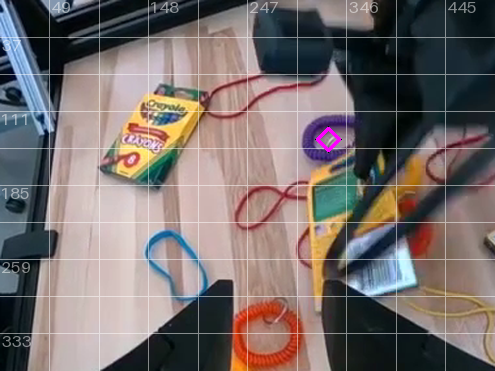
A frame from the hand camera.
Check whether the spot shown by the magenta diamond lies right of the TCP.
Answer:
yep
